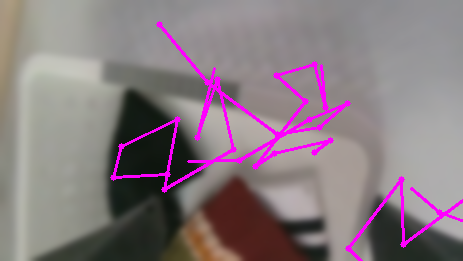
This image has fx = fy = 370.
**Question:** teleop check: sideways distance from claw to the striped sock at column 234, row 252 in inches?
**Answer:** 0.8 inches left

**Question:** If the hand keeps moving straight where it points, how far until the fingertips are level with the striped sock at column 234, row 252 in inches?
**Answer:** Roughly 0.9 inches

